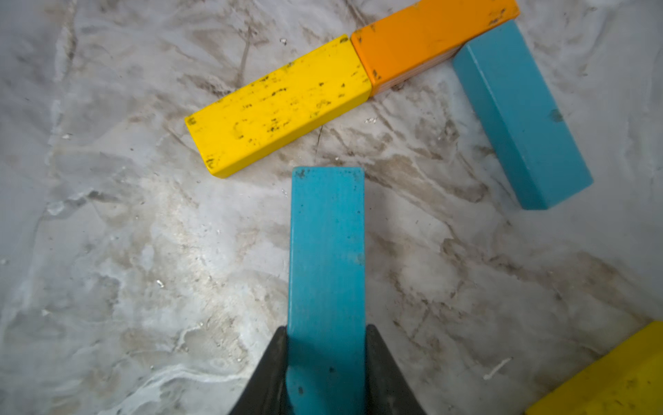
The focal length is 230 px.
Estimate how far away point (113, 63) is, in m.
0.126
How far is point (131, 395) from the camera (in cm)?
12.0
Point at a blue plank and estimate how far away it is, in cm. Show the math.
Pixel: (325, 376)
Edge pixels: (289, 291), (364, 291)
Size in the image = 364 − 289 = 75 px
Physical size ≈ 2.8 cm
Depth = focal length × physical size / size in the image = 230 × 2.8 / 75 = 8.6 cm
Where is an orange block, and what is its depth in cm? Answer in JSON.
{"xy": [418, 36], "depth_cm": 11.8}
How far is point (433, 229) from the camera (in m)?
0.129
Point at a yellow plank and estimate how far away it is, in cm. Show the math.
Pixel: (321, 85)
Edge pixels: (199, 151), (361, 63)
Size in the image = √((361 − 199)² + (151 − 63)²) = 184 px
Physical size ≈ 8.9 cm
Depth = focal length × physical size / size in the image = 230 × 8.9 / 184 = 11.1 cm
